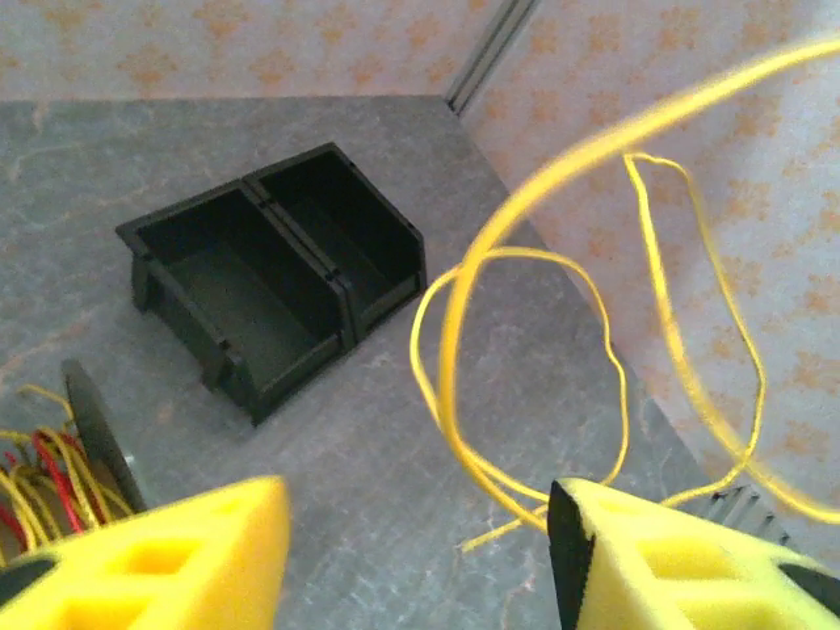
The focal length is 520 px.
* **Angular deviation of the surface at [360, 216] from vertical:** 1°
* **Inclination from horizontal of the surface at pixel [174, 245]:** 89°
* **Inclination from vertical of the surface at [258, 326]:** 89°
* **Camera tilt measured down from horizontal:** 48°
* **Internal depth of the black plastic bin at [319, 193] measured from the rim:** 75 millimeters
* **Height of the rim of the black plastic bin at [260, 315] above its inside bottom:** 76 millimeters
